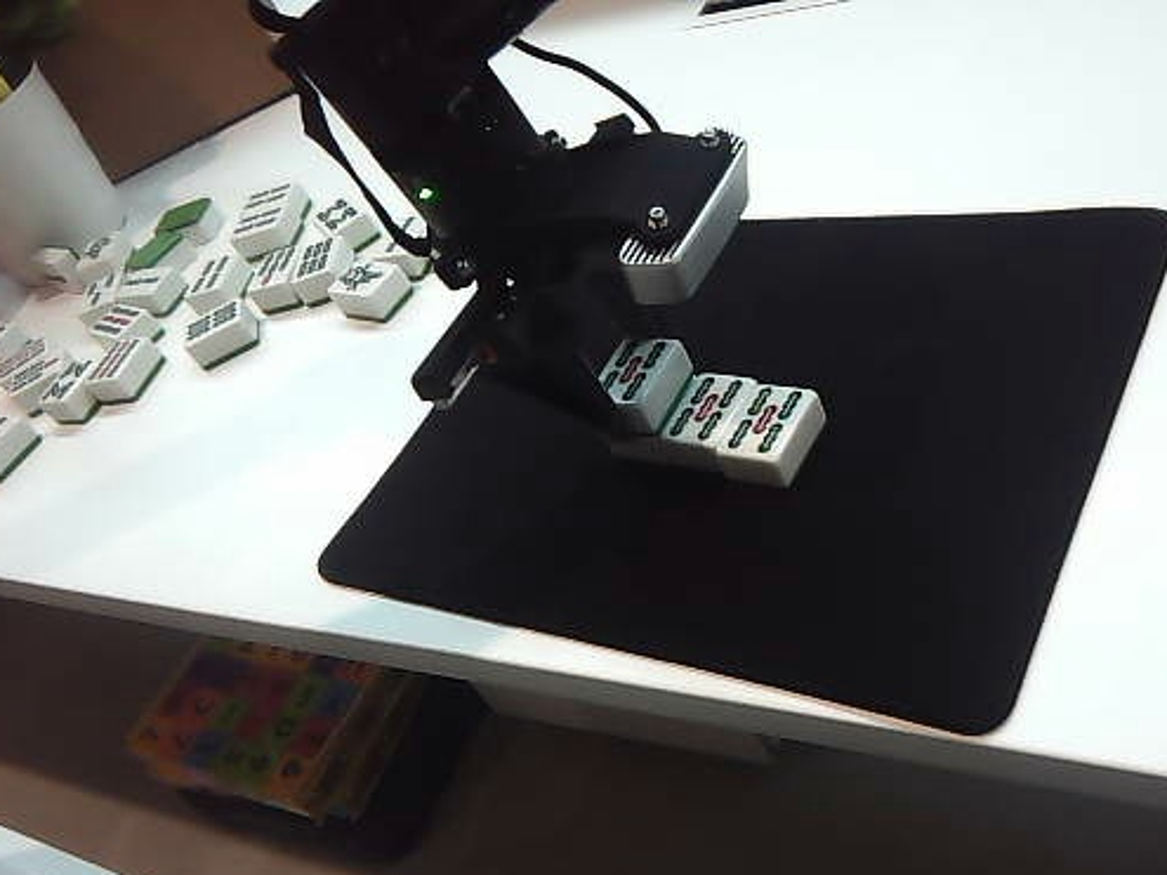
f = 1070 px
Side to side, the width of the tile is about 3.6 cm.
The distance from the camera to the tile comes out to 48.8 cm.
